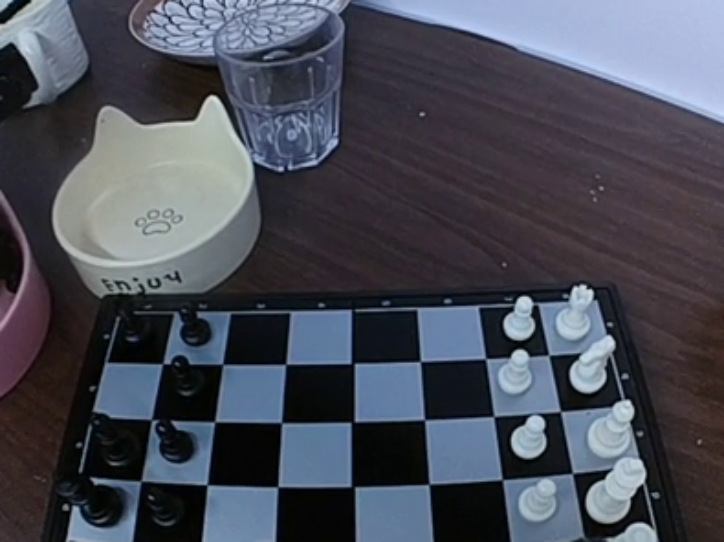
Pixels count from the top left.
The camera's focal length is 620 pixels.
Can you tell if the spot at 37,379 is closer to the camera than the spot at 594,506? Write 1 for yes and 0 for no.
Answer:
0
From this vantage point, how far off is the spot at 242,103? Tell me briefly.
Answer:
Approximately 375 mm.
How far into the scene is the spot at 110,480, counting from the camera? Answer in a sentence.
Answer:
That's 258 mm.
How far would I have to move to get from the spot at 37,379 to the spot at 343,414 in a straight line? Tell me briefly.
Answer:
Around 177 mm, point to point.
